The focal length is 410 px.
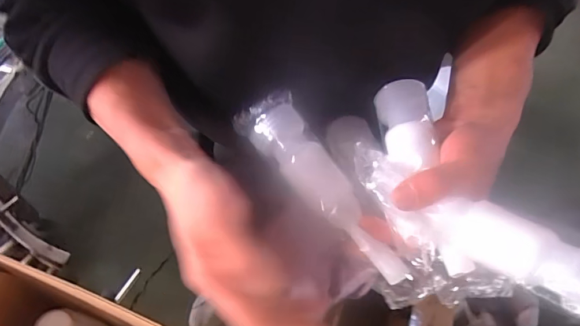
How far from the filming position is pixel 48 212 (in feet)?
4.586

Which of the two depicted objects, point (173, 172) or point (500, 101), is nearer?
point (173, 172)

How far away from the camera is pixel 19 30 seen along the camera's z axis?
338mm

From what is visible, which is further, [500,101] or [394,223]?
[500,101]

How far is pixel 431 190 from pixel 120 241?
1508 mm

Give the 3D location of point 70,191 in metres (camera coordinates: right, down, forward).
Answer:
(-0.793, 0.101, 1.472)

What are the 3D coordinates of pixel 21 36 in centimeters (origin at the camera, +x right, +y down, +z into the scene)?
(-22.4, -10.5, 33.9)

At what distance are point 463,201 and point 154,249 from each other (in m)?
1.521

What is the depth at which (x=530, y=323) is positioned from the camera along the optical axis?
1120 millimetres

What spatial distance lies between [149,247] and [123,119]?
1.412 metres

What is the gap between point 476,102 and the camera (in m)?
0.337

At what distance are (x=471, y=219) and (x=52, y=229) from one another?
1.472 metres

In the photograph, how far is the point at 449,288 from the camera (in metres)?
0.302

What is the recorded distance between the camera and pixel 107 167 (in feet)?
5.231

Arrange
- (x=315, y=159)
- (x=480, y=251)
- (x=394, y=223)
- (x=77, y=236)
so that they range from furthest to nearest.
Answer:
(x=77, y=236), (x=315, y=159), (x=394, y=223), (x=480, y=251)

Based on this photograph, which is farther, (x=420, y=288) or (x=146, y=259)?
(x=146, y=259)

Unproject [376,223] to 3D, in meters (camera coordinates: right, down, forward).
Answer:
(0.065, 0.046, 0.306)

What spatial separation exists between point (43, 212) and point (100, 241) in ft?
0.729

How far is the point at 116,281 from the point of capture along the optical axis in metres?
1.497

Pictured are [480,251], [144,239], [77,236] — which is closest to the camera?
[480,251]

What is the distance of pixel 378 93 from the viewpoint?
36.1cm

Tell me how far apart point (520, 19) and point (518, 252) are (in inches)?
9.01

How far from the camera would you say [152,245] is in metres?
1.615
